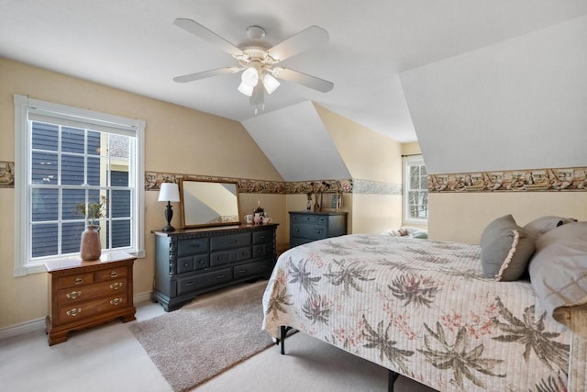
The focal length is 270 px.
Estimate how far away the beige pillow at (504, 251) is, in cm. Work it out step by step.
Opposite edges: (508, 214), (508, 281)
Real span ≈ 34.2 cm
Apparent span = 281 − 214 = 67 px
Distance = focal length × real span / apparent span = 270 × 34.2 / 67 = 137.8 cm
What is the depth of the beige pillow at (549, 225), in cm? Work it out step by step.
Opposite edges: (534, 237), (576, 219)
Real span ≈ 32.0 cm
Apparent span = √((576 − 534)² + (237 − 219)²) = 46 px
Distance = focal length × real span / apparent span = 270 × 32.0 / 46 = 187.8 cm
